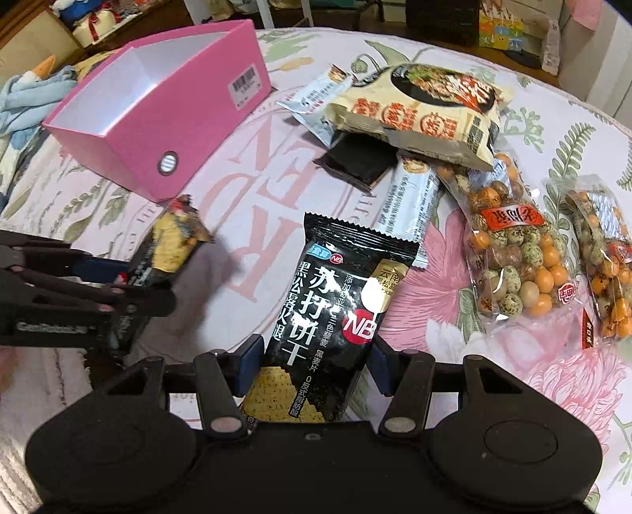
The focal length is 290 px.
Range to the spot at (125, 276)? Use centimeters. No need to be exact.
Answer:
Around 19 cm.
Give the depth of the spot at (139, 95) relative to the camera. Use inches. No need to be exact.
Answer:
15 in from the camera.
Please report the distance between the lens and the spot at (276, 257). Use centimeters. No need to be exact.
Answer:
Maybe 23 cm.
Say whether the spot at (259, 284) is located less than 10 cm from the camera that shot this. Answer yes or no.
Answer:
No
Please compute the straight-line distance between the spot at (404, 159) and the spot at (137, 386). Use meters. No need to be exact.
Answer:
I'd say 0.23 m.
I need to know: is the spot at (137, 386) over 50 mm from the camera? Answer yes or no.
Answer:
Yes
